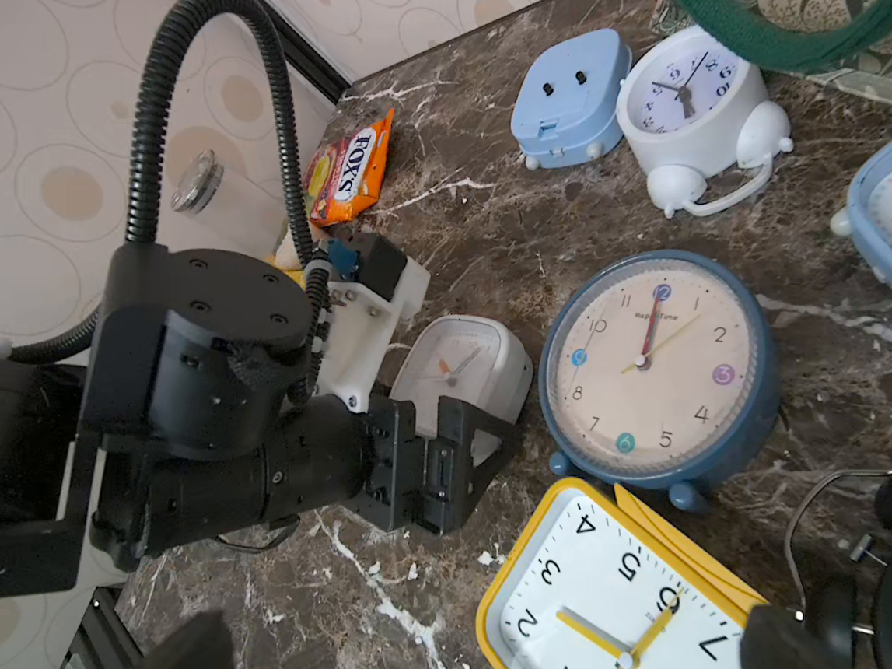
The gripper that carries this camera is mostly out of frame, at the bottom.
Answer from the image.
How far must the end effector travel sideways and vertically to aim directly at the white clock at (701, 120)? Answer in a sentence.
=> Depth aside, aligning with the white clock at (701, 120) needs a move of 12.6 centimetres to the right and 5.8 centimetres up.
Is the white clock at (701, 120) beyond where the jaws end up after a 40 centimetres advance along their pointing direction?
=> no
